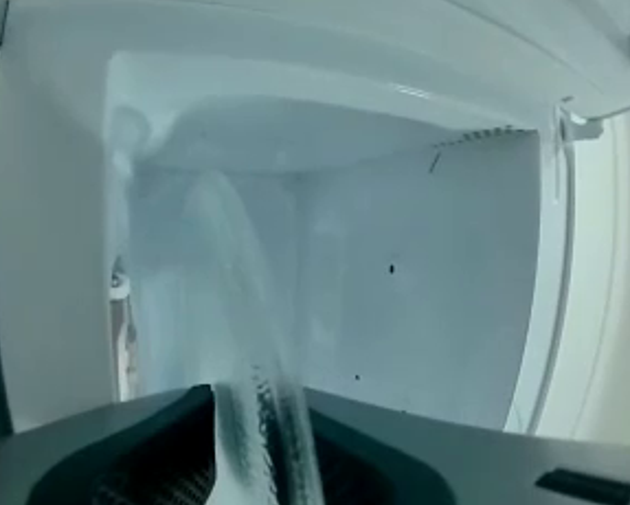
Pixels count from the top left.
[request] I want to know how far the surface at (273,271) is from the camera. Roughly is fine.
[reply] 34 cm
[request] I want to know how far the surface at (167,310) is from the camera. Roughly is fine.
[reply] 26 cm
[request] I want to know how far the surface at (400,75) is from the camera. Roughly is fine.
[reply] 10 cm
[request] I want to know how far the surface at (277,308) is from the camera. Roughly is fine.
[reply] 35 cm
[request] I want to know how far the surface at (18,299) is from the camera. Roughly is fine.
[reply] 6 cm
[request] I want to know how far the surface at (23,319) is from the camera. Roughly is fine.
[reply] 6 cm
